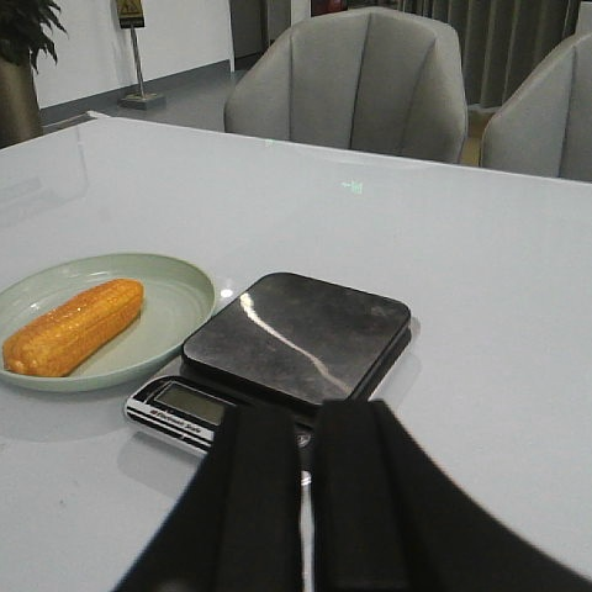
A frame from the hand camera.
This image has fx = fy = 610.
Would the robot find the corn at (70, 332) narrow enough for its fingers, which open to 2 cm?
No
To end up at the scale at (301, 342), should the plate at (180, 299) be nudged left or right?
right
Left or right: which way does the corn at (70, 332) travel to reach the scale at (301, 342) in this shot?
right
